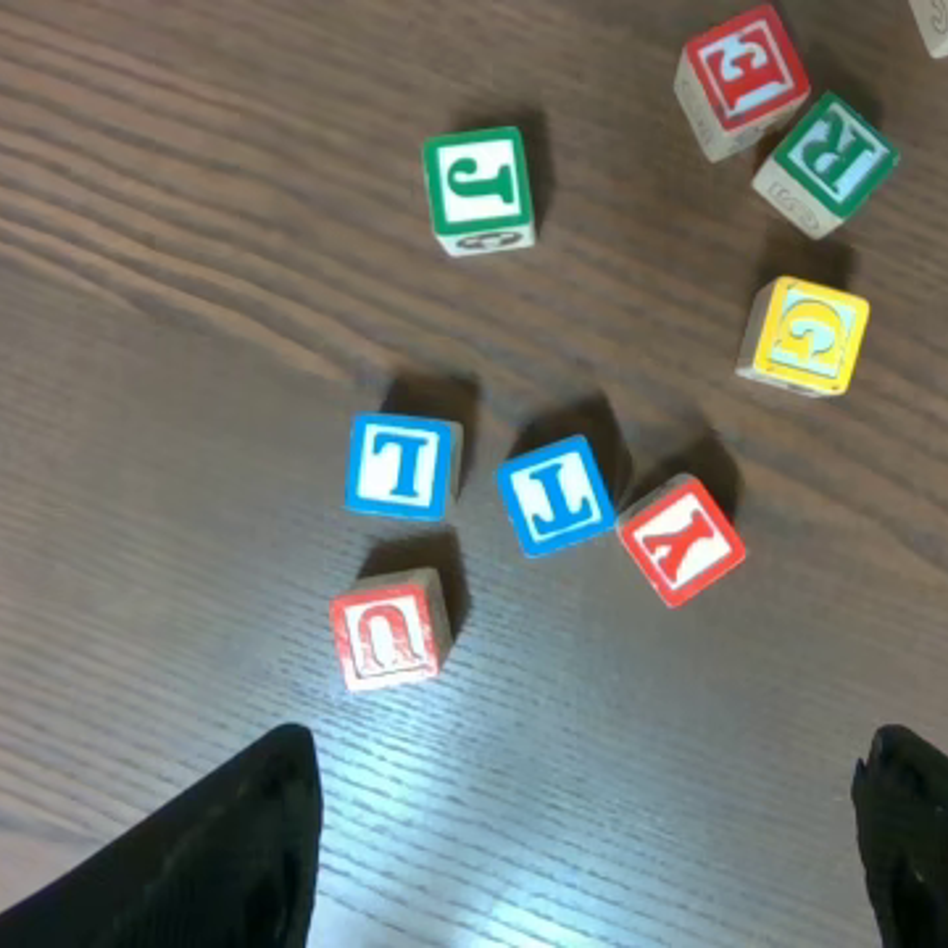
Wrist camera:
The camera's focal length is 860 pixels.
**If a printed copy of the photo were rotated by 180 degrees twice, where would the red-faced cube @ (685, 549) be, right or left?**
Right.

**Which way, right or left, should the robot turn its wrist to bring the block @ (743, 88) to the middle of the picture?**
Right.

